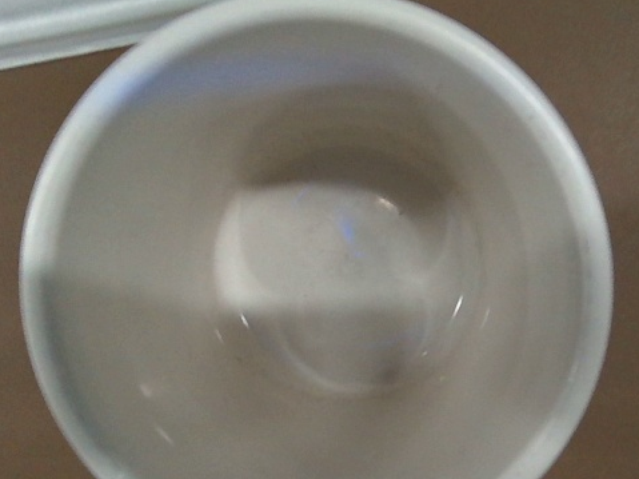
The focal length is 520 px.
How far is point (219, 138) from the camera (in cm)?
11.3
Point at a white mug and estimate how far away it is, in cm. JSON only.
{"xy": [315, 254], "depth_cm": 17.0}
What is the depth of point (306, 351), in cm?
17.3
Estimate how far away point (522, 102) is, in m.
0.08
